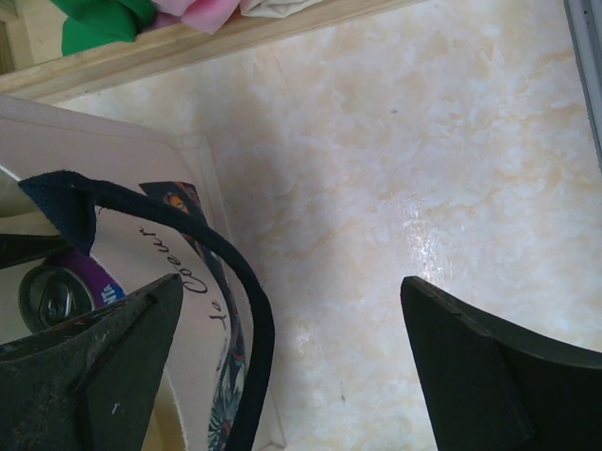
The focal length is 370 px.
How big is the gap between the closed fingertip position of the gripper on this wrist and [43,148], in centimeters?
13.9

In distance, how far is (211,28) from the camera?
1.021ft

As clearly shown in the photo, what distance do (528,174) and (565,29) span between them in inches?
5.34

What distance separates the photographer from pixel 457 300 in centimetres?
11.4

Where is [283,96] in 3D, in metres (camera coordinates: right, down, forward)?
(-0.017, -0.133, 0.370)

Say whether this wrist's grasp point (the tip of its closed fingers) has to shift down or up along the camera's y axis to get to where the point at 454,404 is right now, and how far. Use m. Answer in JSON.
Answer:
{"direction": "down", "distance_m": 0.029}

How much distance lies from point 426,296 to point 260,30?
31.5cm

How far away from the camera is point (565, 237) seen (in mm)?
344

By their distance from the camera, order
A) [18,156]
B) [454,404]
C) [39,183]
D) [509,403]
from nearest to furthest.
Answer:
[509,403]
[454,404]
[39,183]
[18,156]

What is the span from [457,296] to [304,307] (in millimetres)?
152

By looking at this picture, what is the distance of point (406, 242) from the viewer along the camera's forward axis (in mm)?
362

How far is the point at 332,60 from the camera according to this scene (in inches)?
14.28

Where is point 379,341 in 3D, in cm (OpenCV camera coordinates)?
(7.9, 11.4, 37.0)

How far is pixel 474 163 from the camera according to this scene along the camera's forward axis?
0.351m

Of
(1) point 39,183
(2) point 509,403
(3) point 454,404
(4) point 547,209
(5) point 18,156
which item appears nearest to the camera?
(2) point 509,403

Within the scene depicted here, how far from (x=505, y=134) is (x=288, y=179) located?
0.212 metres

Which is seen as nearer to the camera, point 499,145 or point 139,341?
point 139,341

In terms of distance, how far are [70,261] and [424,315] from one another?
205 millimetres

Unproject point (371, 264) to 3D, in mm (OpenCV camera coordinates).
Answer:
(70, 36, 368)

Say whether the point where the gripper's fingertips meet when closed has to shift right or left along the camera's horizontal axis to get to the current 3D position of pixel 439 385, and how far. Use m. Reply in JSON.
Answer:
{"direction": "right", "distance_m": 0.046}

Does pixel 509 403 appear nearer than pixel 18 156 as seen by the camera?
Yes

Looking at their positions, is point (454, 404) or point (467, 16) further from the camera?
point (467, 16)

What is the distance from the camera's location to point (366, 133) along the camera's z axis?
1.189 ft

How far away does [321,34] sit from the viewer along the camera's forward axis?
0.363m

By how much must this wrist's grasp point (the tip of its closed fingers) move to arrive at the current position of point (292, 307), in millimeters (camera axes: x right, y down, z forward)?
(-5, 61, 231)

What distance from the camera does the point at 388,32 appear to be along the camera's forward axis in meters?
0.355
